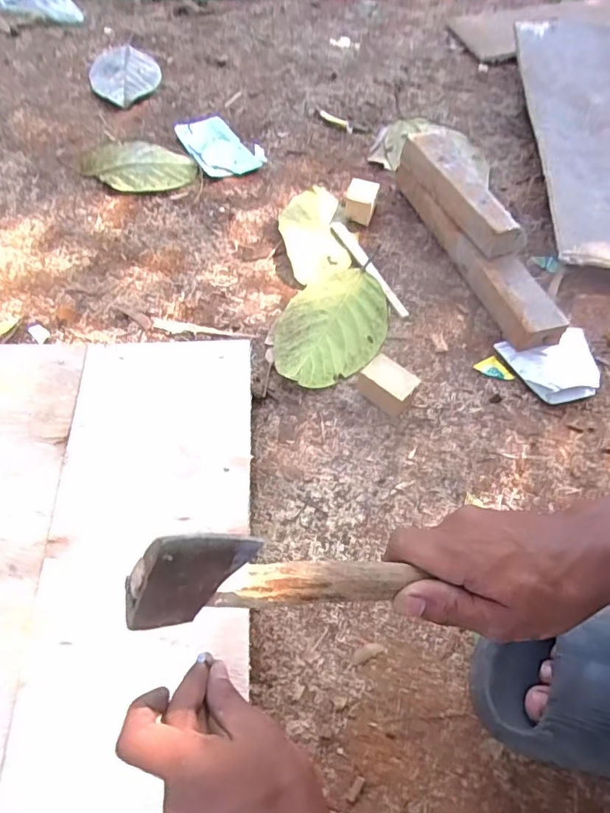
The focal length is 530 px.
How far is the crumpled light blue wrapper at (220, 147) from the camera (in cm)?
81.4
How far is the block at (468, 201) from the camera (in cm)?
68.6
